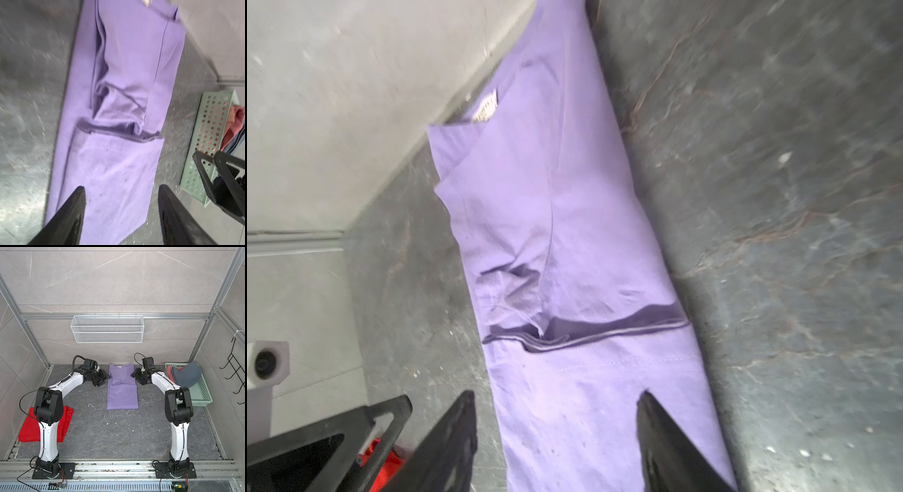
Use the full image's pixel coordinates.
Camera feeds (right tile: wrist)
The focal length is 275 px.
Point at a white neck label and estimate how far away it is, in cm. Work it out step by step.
Location: (485, 109)
Opposite edges: (479, 121), (496, 92)
Span in the image = sqrt((496 - 479)**2 + (121 - 92)**2) = 34 px
Real span ~ 3.1 cm
Depth = focal length * real span / span in the image = 275 * 3.1 / 34 = 25.1 cm
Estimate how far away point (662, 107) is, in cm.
16.2
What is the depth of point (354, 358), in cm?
64.3
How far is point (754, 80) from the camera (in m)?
0.134
